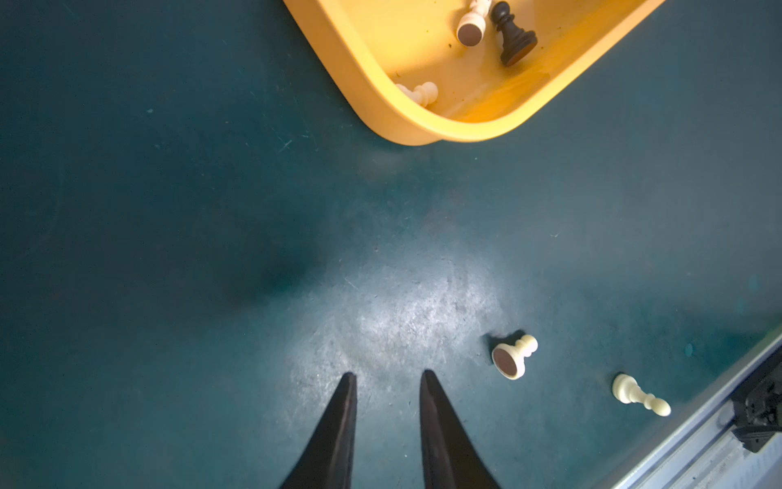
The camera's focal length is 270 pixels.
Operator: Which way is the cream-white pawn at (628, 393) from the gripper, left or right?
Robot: right
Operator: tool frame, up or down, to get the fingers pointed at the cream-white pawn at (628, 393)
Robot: down
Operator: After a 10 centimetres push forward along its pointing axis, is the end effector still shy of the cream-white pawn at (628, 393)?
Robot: no
